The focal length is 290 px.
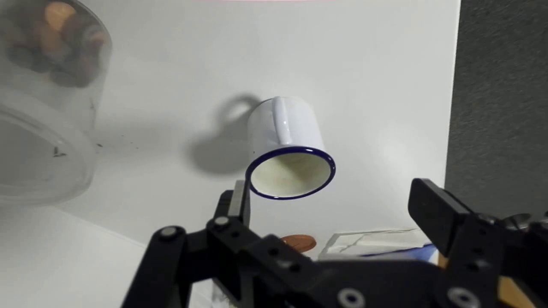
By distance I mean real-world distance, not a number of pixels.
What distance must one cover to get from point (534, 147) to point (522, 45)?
1.099 meters

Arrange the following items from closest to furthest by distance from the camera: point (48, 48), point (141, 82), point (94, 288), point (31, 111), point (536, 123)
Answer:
point (31, 111) < point (48, 48) < point (141, 82) < point (94, 288) < point (536, 123)

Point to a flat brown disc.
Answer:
(298, 243)

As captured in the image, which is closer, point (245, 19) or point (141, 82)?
point (245, 19)

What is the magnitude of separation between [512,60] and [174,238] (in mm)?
1944

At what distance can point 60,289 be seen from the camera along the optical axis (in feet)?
1.370

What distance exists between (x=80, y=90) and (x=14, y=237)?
13.02 inches

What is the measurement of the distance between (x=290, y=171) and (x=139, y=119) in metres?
0.183

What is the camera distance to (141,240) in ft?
1.855

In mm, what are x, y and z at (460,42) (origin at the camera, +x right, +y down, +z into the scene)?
(897, -522, 1382)

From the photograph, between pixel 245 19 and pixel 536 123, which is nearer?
pixel 245 19

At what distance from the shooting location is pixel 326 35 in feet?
0.886

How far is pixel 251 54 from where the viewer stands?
0.277 metres

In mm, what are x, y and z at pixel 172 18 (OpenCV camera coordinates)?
(-81, -113, 244)

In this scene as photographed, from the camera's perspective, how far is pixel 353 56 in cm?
29.1

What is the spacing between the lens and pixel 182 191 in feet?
1.474

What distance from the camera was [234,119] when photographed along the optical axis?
0.341 metres

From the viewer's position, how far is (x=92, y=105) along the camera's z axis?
199mm
